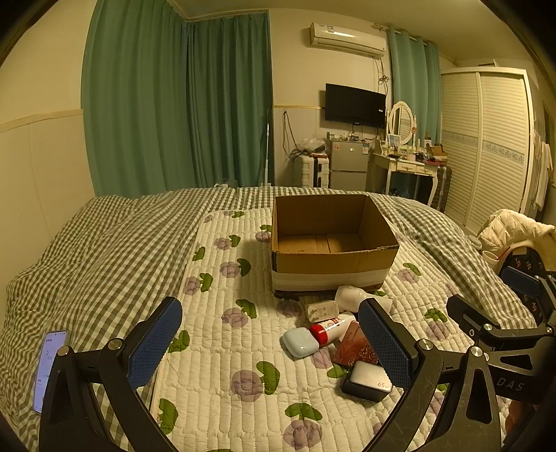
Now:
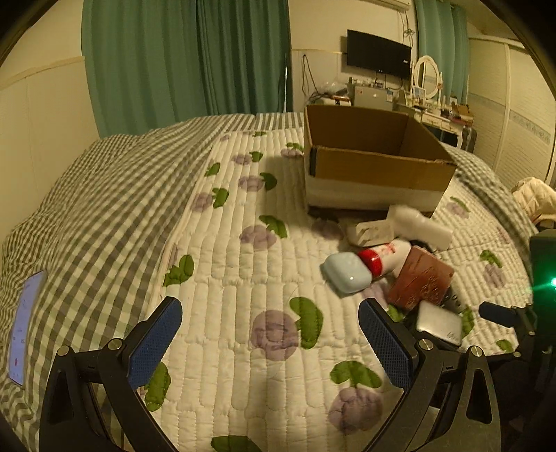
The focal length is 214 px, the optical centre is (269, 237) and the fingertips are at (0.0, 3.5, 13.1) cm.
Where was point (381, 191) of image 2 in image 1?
[330, 277]
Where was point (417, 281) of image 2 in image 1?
[356, 346]
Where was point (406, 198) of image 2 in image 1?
[353, 279]
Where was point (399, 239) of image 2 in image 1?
[345, 313]
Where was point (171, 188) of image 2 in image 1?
[167, 272]
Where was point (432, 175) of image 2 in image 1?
[375, 259]
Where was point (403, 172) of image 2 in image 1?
[349, 262]
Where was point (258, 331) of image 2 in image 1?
[235, 383]
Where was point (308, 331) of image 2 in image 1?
[269, 383]
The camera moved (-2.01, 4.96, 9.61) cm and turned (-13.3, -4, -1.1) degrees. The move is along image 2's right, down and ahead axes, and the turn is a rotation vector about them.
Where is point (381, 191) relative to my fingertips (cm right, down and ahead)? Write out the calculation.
Match in image 1: (330, 277)
Lens distortion: too large to triangulate
Depth ~ 24.6 cm
Right of the camera ~ 14.4 cm
Down from the camera ~ -6.0 cm
From the fingertips = (right, down, depth) - fingertips = (14.4, -6.0, 24.6) - (0.0, 3.5, 13.1) = (14.4, -9.5, 11.5) cm
Is that point where the fingertips would close? no
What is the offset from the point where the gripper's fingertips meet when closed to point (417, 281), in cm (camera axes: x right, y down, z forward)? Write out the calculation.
Match in image 1: (356, 346)
Lens distortion: too large to triangulate
Depth ~ 19.5 cm
Right of the camera ~ 16.6 cm
Down from the camera ~ 5.0 cm
From the fingertips = (right, down, depth) - fingertips = (16.6, 5.0, 19.5) - (0.0, 3.5, 13.1) = (16.6, 1.5, 6.4) cm
Is that point where the fingertips would close? no
